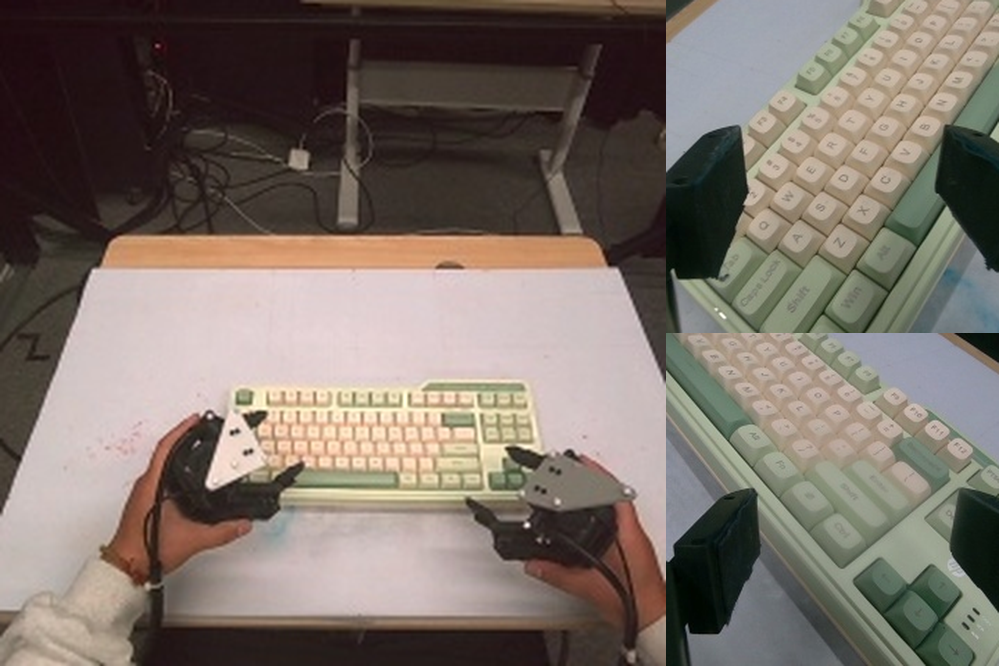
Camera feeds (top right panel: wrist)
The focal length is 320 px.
Tell me the distance from the viewpoint to the point at (734, 313). [centimeters] Number only.
Answer:
14.3
Tell me the distance from the viewpoint to the keyboard located at (897, 103). [centimeters] Number only.
Answer:
18.2
Tell me the distance from the viewpoint to the point at (836, 241). [centimeters] Number only.
Answer:
14.5
Tell me the distance from the viewpoint to the point at (721, 173). [centimeters] Number only.
Answer:
8.7
Tell me the distance from the viewpoint to the point at (745, 231). [centimeters] Number only.
Answer:
16.2
Tell me the distance from the viewpoint to the point at (951, 137). [centimeters] Number only.
Answer:
10.4
From this vantage point, how far off is the point at (964, 35)? [centimeters] Number only.
Answer:
20.2
how far away is the point at (806, 82) from the camera in this shot
[centimeters] Number only.
Answer:
20.6
